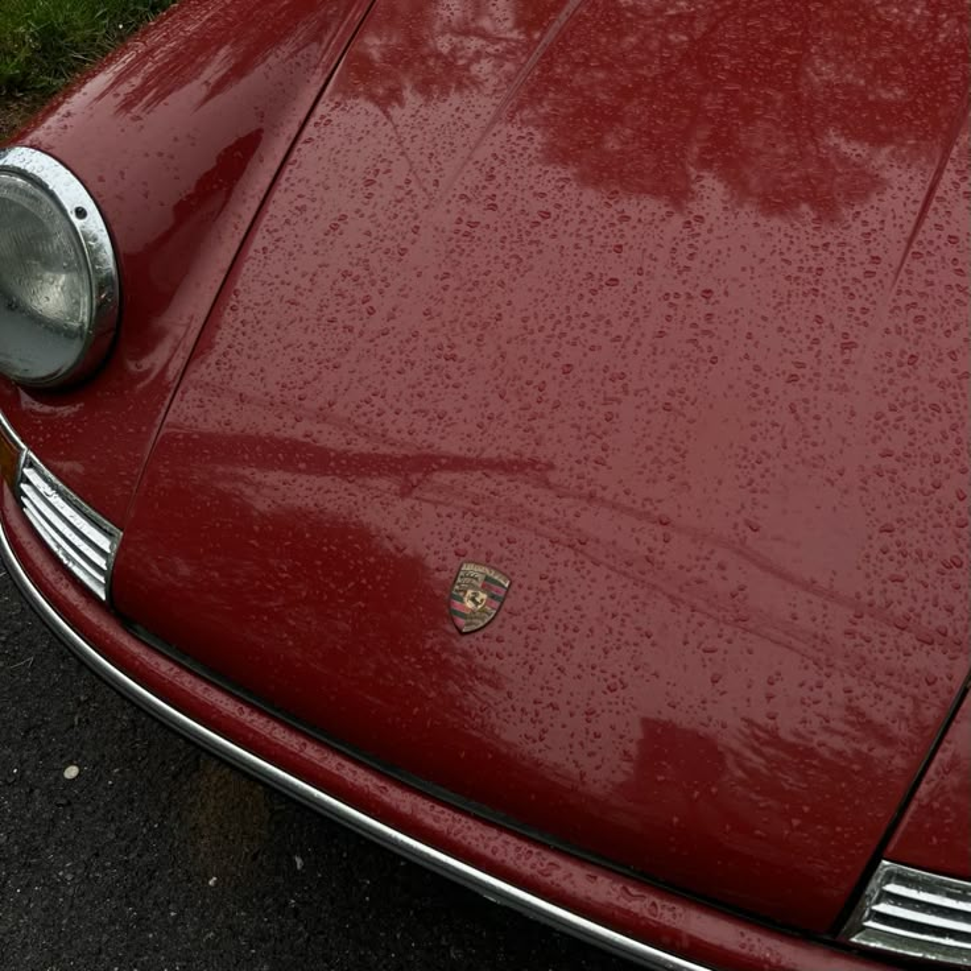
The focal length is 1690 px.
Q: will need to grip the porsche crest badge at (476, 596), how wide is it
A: 0.2 feet
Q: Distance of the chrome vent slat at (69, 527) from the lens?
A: 5.0 feet
